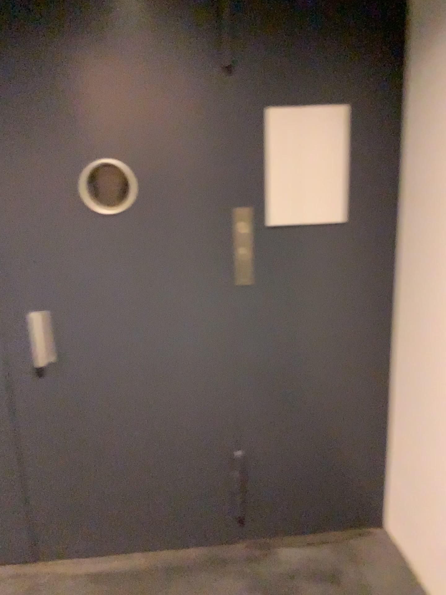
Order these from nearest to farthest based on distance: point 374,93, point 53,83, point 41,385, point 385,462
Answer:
point 53,83 → point 374,93 → point 41,385 → point 385,462

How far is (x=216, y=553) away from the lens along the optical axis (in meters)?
2.17

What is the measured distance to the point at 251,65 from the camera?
1776 millimetres

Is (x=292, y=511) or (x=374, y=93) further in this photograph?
(x=292, y=511)

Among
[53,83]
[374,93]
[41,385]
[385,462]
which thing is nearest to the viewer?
[53,83]

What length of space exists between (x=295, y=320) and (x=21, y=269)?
1.06m

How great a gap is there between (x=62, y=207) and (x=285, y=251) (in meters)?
0.85

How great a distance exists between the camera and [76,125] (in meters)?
1.75

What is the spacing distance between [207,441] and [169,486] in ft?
0.83

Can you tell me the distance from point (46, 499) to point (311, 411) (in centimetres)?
116

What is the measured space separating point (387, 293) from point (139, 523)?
1416mm

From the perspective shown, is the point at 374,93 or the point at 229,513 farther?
the point at 229,513

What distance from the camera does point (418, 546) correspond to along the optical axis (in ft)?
6.27

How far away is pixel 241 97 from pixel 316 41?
32cm

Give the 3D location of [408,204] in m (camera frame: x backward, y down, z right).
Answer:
(-1.82, -0.31, 0.68)

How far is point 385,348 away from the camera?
6.65 feet

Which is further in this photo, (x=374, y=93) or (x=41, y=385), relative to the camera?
(x=41, y=385)

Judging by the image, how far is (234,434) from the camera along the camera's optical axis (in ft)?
6.87

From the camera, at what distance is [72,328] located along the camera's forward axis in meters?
1.92

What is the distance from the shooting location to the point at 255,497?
216cm

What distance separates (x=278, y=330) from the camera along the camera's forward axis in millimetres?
1998

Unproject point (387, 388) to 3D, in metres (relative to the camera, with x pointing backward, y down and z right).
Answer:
(-1.99, 0.39, 0.66)

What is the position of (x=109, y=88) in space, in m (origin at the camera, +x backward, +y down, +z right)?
(-1.73, -0.70, -0.39)
